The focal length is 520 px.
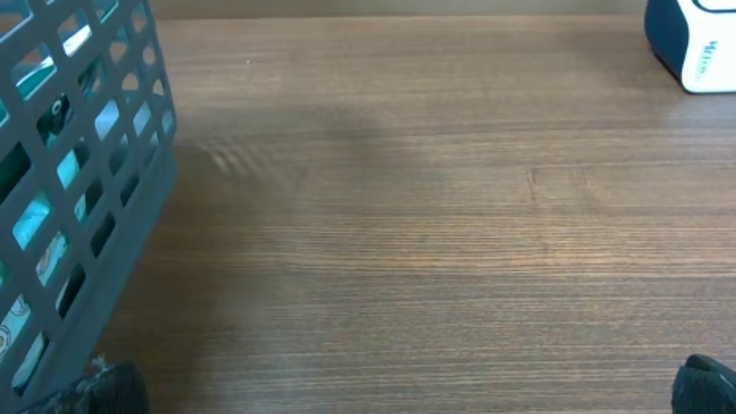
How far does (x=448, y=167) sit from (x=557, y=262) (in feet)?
0.370

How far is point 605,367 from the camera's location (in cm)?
24.9

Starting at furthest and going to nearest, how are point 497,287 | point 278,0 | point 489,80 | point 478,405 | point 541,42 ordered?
point 278,0 > point 541,42 > point 489,80 > point 497,287 > point 478,405

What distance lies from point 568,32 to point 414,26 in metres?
0.166

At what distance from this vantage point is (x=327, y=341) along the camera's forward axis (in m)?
0.277

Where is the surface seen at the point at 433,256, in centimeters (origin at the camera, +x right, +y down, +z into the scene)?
(4.1, 3.0, 31.5)

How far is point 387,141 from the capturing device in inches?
15.97

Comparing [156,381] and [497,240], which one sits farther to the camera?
[497,240]

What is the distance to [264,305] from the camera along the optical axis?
0.299m

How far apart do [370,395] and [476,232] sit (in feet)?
0.413

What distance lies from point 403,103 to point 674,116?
8.95 inches

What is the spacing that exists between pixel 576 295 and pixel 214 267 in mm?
215

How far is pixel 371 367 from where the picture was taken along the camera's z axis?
26.3cm

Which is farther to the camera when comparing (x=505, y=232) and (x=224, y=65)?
(x=224, y=65)

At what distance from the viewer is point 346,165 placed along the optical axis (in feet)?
1.275

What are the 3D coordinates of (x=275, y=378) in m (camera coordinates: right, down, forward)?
(-0.046, 0.086, 0.264)

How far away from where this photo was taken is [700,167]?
35.4cm

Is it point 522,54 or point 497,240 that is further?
point 522,54

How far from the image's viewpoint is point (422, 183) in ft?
1.200

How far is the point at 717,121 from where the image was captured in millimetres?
393

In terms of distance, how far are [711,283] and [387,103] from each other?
0.281m

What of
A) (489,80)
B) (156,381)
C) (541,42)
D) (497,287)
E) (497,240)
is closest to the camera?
(156,381)

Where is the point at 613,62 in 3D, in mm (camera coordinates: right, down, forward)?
(237, -140, 476)
